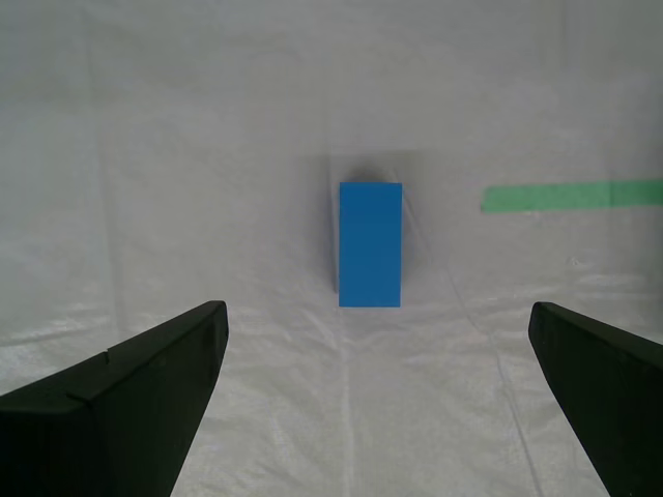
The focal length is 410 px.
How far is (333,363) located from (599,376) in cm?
23.8

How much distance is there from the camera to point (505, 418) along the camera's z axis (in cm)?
30.4

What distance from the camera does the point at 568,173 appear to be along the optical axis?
0.947 feet

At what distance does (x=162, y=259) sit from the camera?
0.30 m

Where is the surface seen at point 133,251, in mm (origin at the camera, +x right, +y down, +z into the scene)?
(-154, -1, 302)

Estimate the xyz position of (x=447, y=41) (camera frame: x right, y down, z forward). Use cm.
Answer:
(7.5, -14.8, 28.3)

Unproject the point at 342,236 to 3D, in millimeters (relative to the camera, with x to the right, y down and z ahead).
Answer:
(2, -10, 258)

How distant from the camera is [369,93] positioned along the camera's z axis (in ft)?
0.94

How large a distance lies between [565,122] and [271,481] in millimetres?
344

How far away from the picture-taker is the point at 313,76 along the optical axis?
28.8 cm

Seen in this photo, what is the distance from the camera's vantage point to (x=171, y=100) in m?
0.29

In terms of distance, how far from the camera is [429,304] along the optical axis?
299mm

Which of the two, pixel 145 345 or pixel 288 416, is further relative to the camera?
pixel 288 416

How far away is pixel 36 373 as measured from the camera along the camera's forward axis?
1.016ft

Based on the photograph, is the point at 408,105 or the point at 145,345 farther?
the point at 408,105

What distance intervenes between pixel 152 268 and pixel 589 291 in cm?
32.3

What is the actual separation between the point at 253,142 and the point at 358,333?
16.0 centimetres

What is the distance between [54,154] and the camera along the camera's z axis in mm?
297

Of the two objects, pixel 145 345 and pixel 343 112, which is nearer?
pixel 145 345
